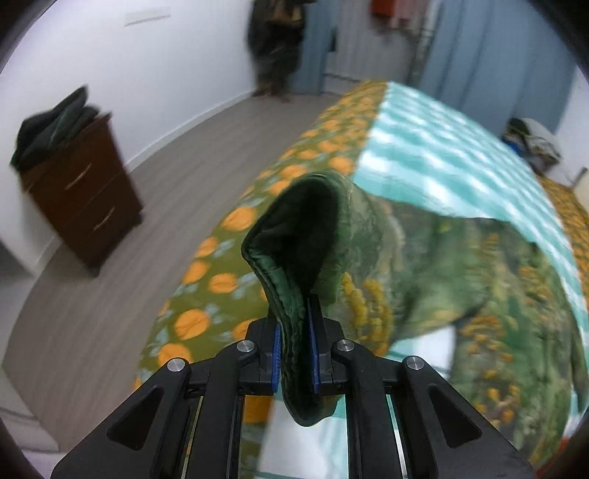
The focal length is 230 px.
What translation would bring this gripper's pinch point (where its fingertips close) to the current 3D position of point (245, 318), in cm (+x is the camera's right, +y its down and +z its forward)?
(-5.6, 5.3, 12.7)

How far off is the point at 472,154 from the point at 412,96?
67.0 centimetres

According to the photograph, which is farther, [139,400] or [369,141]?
[369,141]

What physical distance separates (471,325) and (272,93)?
255.3 cm

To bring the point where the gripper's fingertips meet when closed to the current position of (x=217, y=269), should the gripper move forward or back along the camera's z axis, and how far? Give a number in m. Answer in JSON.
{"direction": "forward", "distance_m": 0.169}

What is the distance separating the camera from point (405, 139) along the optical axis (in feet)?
2.096

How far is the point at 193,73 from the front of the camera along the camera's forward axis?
1.201 meters

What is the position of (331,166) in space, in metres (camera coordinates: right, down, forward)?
(0.084, -0.166, 0.461)

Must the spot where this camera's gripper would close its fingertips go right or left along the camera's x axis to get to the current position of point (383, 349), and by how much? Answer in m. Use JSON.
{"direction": "right", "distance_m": 0.106}

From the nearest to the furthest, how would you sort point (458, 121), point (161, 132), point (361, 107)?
point (361, 107)
point (458, 121)
point (161, 132)

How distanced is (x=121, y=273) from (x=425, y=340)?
115.7 centimetres

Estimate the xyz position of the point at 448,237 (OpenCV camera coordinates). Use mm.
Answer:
(275, -12, 333)

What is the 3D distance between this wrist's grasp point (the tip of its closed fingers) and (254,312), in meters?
0.149

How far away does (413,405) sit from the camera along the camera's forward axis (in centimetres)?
4.7

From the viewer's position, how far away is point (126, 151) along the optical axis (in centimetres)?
108.2

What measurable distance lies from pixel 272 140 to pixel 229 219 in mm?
1412

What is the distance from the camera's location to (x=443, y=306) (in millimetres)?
255

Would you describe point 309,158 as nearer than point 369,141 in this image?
Yes

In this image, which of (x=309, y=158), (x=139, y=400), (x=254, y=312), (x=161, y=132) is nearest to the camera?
(x=139, y=400)

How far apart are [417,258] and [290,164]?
0.981 feet

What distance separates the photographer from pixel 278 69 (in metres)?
1.731

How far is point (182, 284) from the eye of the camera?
0.292 m

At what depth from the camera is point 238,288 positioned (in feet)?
0.933

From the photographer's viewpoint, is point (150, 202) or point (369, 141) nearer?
point (369, 141)

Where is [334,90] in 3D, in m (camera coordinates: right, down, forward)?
(0.593, -2.157, 2.601)

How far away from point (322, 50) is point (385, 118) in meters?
1.815

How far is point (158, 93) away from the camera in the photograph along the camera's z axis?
1055 millimetres
